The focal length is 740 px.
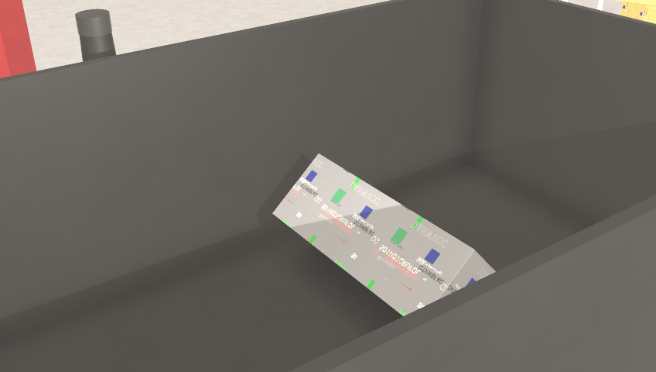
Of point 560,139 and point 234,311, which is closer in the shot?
point 234,311

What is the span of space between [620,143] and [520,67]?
0.138 m

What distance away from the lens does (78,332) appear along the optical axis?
2.050 feet

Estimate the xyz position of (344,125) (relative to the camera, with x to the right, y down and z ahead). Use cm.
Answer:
(1.7, -6.2, 75.2)

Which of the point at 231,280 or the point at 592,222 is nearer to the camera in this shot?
the point at 231,280

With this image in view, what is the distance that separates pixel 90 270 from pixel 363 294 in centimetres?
24.3

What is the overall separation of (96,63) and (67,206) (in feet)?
0.400

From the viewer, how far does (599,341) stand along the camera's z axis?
38.6cm

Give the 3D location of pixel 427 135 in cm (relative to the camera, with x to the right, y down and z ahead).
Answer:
(11.2, -5.7, 83.0)

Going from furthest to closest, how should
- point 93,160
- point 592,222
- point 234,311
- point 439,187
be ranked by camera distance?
point 439,187 → point 592,222 → point 234,311 → point 93,160

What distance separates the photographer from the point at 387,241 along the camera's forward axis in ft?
1.953

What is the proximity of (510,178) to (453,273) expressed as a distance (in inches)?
12.78

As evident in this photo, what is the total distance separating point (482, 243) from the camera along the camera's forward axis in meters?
0.738

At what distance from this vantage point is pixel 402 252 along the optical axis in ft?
1.908

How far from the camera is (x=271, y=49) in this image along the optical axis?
0.666m

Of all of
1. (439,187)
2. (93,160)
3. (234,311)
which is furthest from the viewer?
(439,187)

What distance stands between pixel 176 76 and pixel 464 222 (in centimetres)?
33.8

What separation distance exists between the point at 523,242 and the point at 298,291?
236mm

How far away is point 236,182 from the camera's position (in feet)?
2.297

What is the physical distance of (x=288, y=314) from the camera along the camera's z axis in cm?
64.3

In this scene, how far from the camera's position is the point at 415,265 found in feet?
1.866

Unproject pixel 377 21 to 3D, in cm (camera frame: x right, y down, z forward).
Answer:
(4.8, -16.2, 72.5)

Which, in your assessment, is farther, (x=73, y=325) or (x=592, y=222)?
(x=592, y=222)
